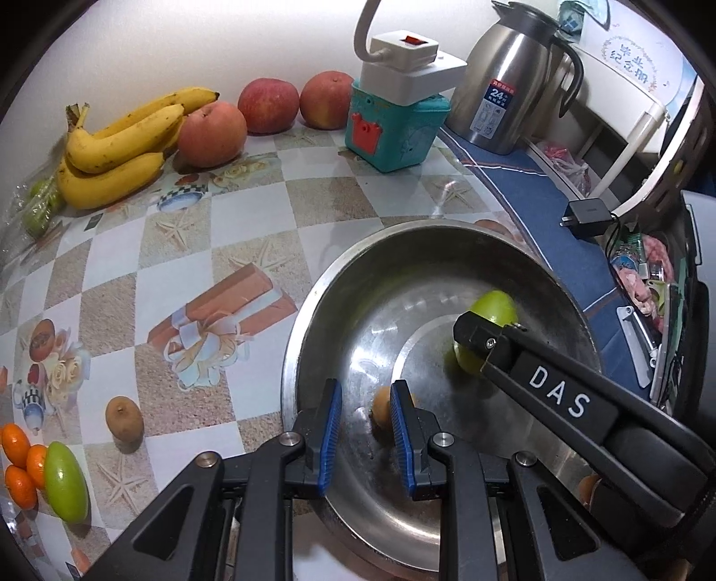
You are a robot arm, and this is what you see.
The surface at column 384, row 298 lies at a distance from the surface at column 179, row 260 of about 6 inches.
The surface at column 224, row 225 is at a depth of 7 inches.
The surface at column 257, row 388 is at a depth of 6 inches.
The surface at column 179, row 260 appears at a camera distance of 7 inches.
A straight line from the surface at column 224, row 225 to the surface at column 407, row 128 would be 7 inches long.
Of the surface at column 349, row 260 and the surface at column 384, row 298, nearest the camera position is the surface at column 349, row 260.
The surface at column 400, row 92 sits 6 inches from the camera.
